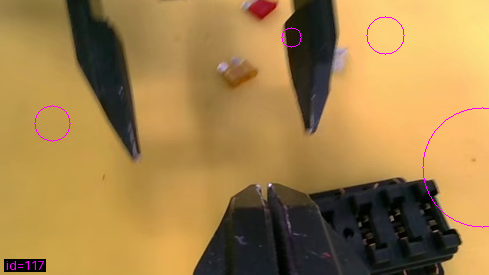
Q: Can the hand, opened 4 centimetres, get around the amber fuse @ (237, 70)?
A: yep
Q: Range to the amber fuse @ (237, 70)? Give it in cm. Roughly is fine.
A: Roughly 20 centimetres from the viewpoint.
